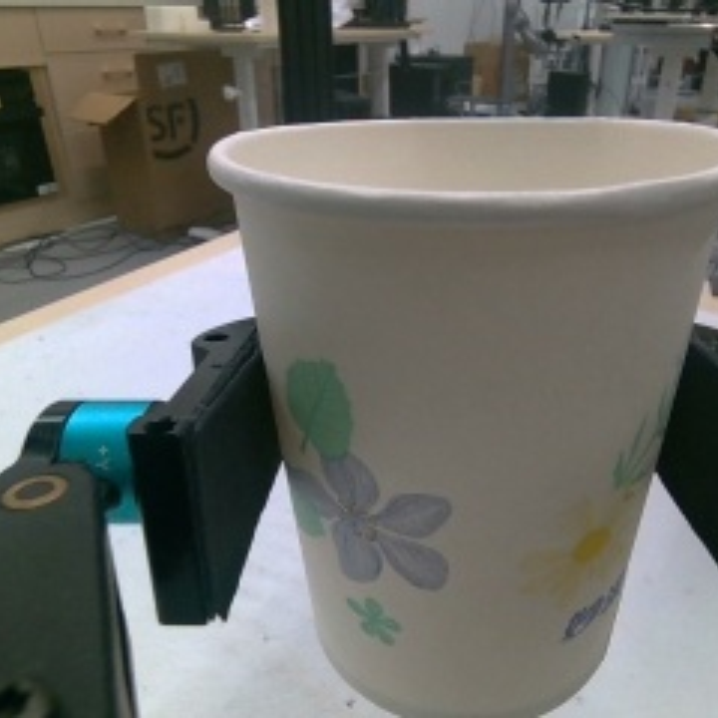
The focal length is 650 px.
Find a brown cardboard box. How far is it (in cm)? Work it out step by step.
Position in the image: (163, 124)
Opposite edges: (150, 56), (165, 229)
Size in the image = √((165 − 150)² + (229 − 56)²) = 174 px
Actual size ≈ 61.0 cm
Distance = focal length × actual size ÷ size in the image = 650 × 61.0 ÷ 174 = 227.9 cm
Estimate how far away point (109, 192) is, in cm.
278.3
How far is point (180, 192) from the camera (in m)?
2.52
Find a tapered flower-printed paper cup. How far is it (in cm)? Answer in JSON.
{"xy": [474, 249], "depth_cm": 5.9}
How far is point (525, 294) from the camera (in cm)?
6.1
